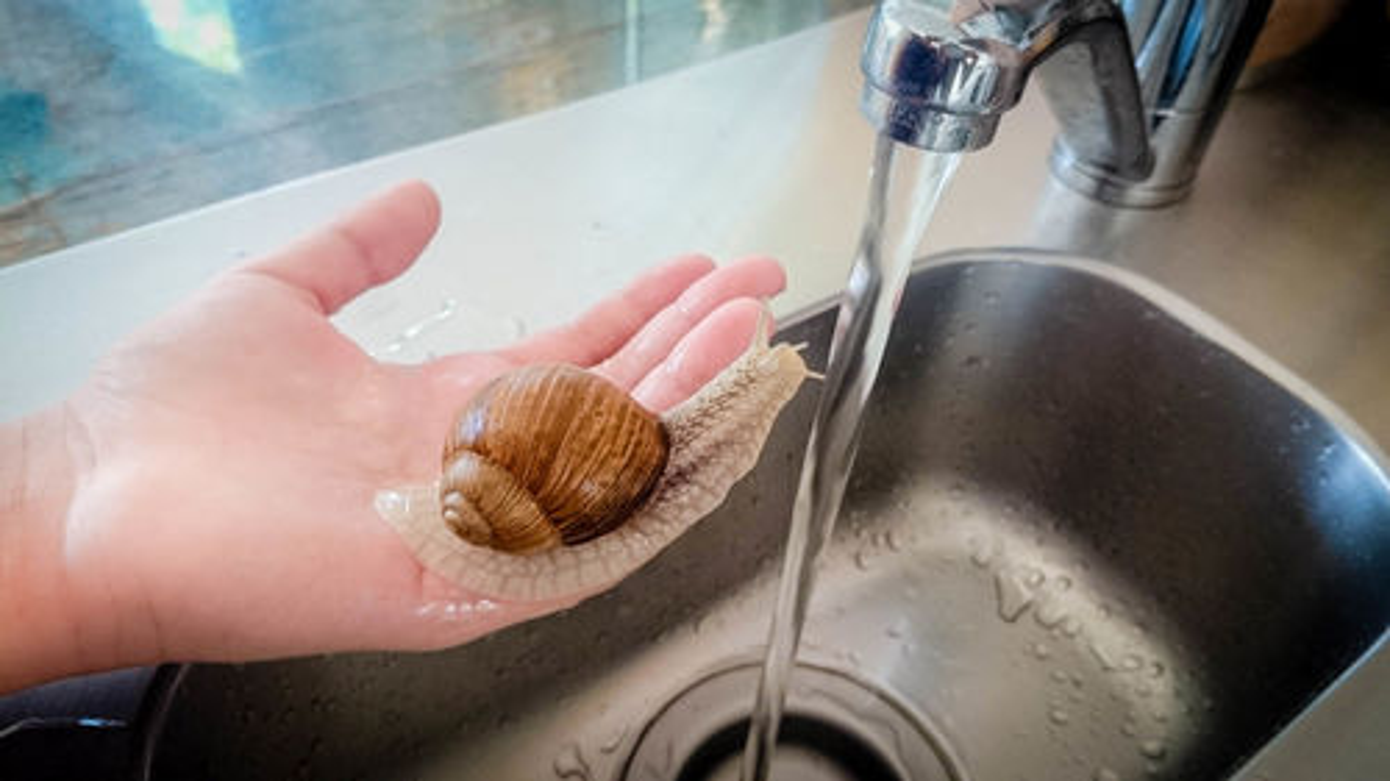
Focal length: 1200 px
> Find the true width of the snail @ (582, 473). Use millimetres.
around 44 millimetres
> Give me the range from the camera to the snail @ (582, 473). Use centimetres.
around 23.9 centimetres
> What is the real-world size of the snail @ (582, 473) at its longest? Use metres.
around 0.087 metres
